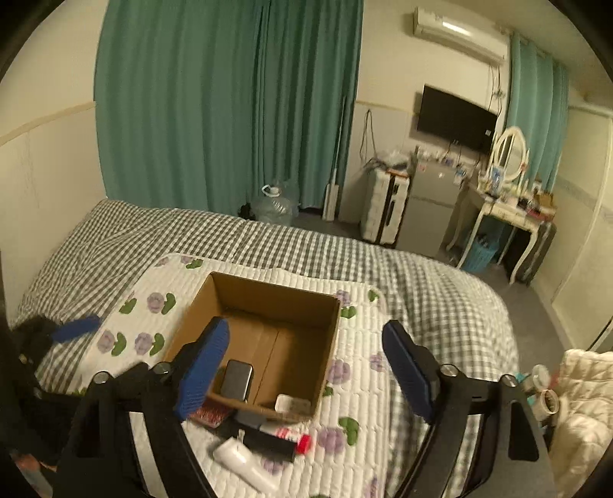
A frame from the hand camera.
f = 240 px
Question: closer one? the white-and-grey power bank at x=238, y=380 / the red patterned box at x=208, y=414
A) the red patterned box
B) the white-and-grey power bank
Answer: A

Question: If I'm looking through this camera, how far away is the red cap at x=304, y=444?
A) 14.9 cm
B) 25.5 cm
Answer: B

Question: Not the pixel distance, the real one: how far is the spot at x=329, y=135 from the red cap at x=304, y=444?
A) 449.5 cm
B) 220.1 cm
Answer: B

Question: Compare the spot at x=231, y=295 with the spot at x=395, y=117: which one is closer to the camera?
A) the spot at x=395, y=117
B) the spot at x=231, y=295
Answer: B

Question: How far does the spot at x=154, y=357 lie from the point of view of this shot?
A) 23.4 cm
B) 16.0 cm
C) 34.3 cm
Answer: C

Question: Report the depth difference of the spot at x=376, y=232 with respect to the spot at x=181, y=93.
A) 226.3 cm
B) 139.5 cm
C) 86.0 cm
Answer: C

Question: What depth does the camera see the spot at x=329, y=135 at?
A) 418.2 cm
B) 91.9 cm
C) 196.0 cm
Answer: C

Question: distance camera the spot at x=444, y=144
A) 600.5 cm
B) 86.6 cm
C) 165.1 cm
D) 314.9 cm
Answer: C

